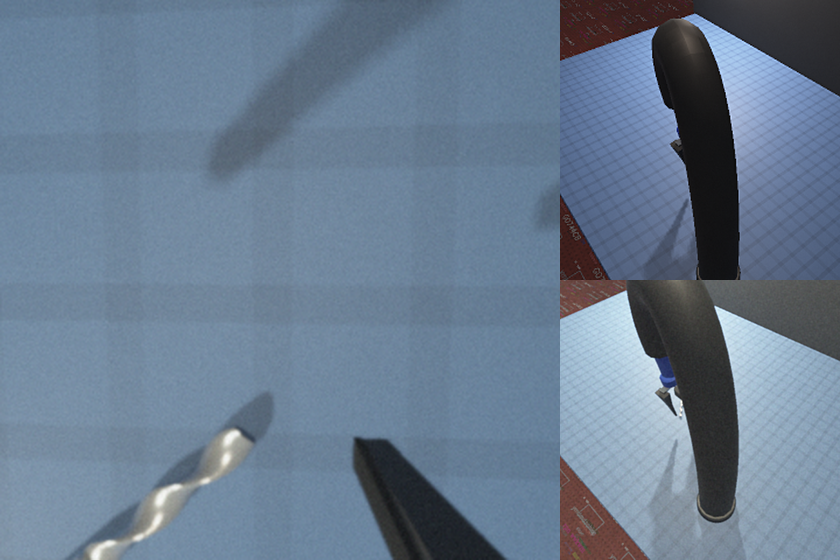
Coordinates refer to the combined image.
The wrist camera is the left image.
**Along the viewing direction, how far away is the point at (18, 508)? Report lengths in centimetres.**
16.5 centimetres.

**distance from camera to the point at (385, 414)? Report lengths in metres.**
0.159 metres.

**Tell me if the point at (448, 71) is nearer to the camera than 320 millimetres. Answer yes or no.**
Yes.

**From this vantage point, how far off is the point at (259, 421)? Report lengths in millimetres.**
160 millimetres.

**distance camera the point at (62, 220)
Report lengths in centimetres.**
15.5 centimetres.

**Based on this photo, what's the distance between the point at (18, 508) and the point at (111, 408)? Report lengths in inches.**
1.4 inches.

